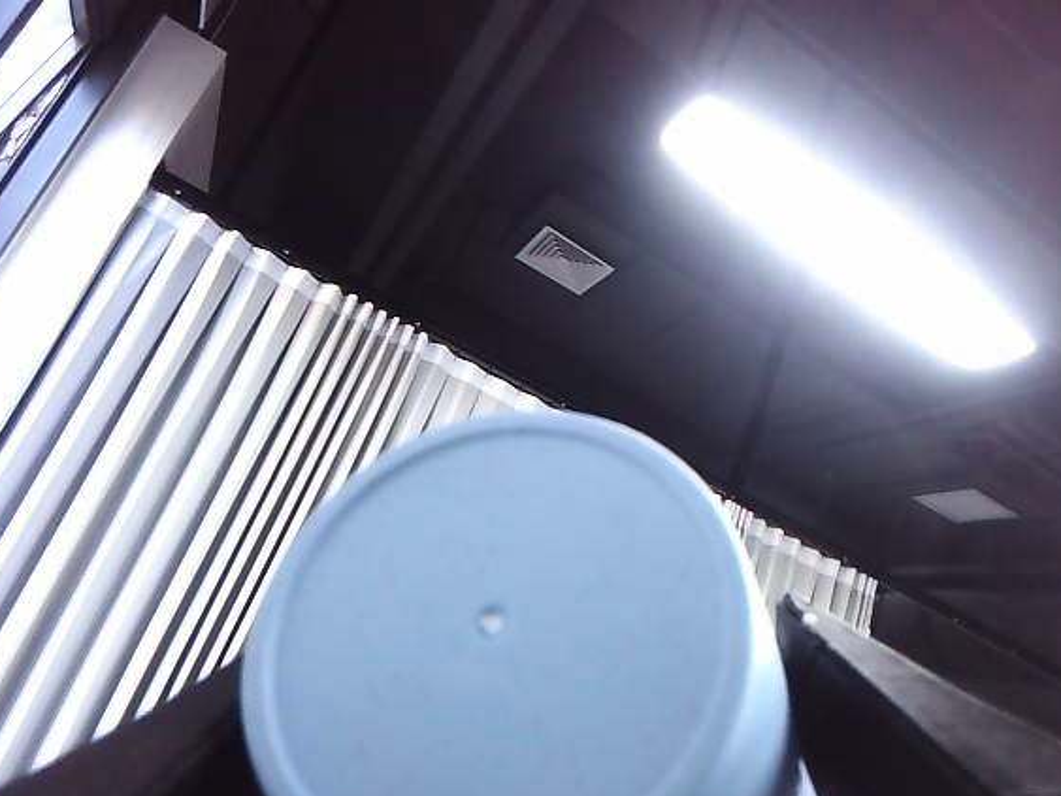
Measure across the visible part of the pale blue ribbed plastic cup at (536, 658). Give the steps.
Physical size ≈ 5.8 cm
Edges: (244, 658), (781, 658)
Size in the image = 781 - 244 = 537 px
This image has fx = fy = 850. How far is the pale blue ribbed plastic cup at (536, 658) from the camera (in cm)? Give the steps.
Distance from the camera = focal length * physical size / size in the image = 850 * 5.8 / 537 = 9.2 cm
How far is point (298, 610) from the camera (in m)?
0.095
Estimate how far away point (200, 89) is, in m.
2.729
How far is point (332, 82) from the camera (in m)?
2.801
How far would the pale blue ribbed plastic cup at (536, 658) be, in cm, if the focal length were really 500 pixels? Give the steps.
Distance from the camera = focal length * physical size / size in the image = 500 * 5.8 / 537 = 5.4 cm
